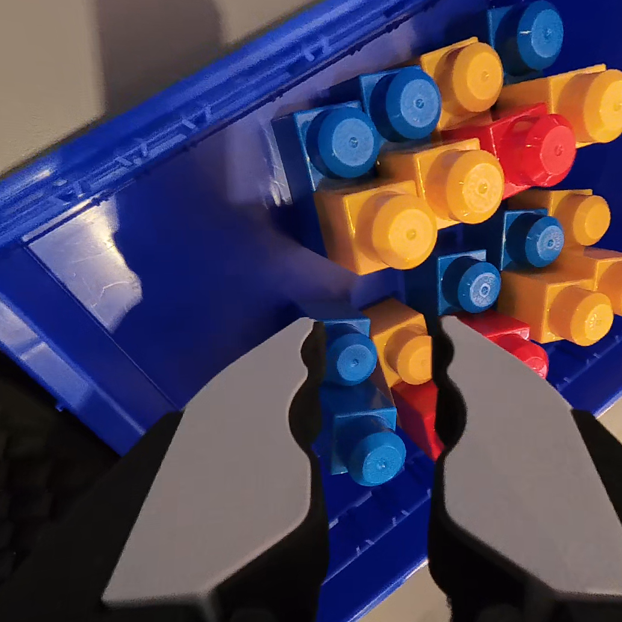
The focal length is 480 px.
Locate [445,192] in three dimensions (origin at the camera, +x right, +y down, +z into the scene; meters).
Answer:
(0.052, -0.044, 0.182)

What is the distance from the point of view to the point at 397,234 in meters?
0.17

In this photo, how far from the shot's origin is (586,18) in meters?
0.22

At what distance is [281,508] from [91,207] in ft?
0.66

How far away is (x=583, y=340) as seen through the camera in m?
0.22

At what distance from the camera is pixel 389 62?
0.26 metres

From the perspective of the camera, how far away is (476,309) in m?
0.24

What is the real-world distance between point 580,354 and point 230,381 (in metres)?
0.23

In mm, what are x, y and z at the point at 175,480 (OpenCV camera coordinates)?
(-22, 28, 82)

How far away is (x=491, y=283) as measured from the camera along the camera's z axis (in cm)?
23.9

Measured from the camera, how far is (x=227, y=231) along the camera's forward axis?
0.26 meters

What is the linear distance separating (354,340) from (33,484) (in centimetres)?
16.3

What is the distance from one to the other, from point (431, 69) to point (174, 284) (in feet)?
0.52

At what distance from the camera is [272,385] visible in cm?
10.4
